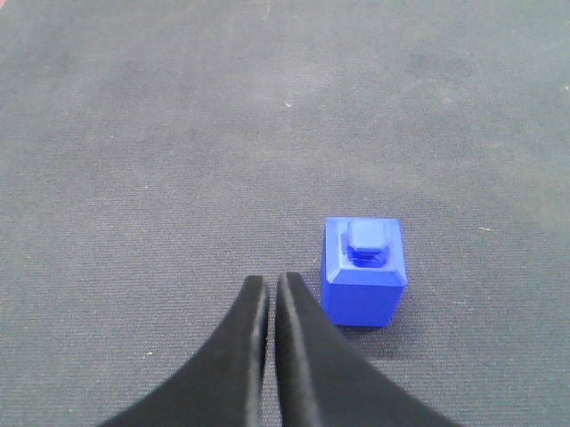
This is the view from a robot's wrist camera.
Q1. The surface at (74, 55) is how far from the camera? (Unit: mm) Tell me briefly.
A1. From the lens, the surface at (74, 55) is about 499 mm away.

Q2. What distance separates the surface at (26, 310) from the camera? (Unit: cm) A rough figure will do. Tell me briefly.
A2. In camera coordinates, the surface at (26, 310) has a depth of 32 cm.

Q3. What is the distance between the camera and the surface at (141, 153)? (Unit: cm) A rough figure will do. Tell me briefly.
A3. In camera coordinates, the surface at (141, 153) has a depth of 41 cm.

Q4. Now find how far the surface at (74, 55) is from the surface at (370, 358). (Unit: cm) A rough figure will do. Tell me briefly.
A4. Taking depth into account, the surface at (370, 358) and the surface at (74, 55) are 44 cm apart.

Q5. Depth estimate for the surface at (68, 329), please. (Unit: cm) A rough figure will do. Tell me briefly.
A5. The depth of the surface at (68, 329) is 31 cm.

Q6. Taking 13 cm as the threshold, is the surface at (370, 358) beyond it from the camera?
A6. Yes

